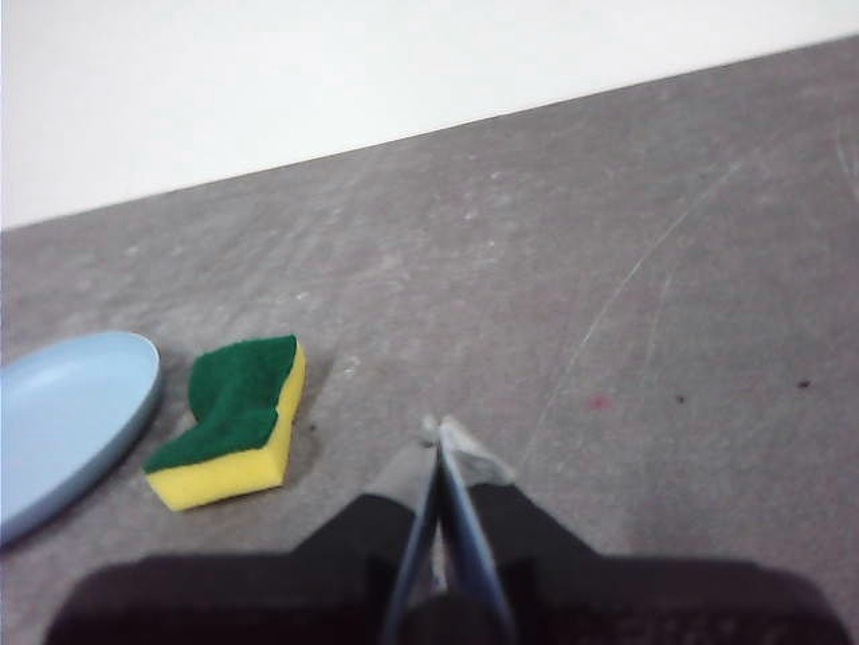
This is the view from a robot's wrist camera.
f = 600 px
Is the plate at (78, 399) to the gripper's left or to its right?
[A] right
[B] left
B
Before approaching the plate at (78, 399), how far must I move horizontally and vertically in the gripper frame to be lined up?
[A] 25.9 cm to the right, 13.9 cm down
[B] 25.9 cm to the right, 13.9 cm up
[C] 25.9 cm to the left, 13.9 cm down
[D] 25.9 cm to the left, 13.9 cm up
C
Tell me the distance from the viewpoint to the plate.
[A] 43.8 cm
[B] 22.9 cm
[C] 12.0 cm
A
